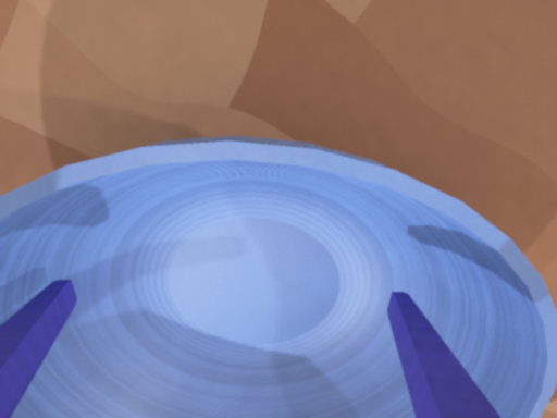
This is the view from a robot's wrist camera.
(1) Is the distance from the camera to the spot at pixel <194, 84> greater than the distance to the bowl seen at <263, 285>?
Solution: no
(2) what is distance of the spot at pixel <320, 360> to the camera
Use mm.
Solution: around 152 millimetres
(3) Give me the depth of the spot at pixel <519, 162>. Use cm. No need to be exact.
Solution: around 11 centimetres
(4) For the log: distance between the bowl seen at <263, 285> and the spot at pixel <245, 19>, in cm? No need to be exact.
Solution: around 8 centimetres
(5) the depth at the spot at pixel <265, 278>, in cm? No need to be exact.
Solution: around 13 centimetres
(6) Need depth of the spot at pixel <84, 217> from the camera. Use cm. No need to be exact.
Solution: around 10 centimetres
